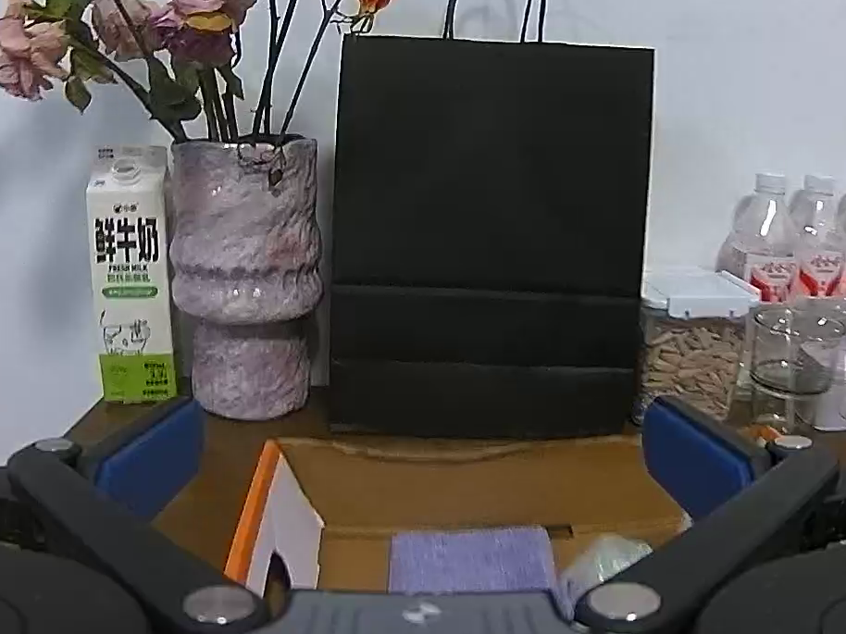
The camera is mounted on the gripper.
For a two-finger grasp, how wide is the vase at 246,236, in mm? Approx. 128 millimetres.
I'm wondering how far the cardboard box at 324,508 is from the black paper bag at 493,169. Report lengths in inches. Approx. 11.3 inches.
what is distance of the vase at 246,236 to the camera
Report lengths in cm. Approx. 54.0 centimetres.
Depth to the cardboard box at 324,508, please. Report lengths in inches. Approx. 16.2 inches.
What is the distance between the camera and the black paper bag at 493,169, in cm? Approx. 54.6 centimetres.
